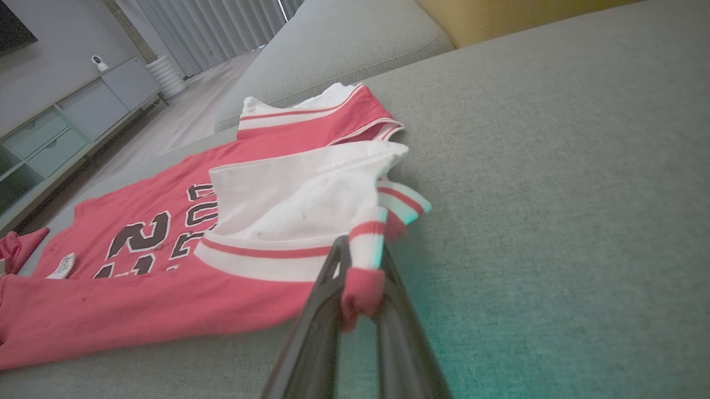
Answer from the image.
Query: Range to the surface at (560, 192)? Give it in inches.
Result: 5.7
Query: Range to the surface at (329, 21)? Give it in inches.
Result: 30.3
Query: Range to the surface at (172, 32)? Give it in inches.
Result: 123.7
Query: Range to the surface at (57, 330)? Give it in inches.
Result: 7.3
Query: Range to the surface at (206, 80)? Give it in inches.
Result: 116.2
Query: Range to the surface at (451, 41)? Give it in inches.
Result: 21.7
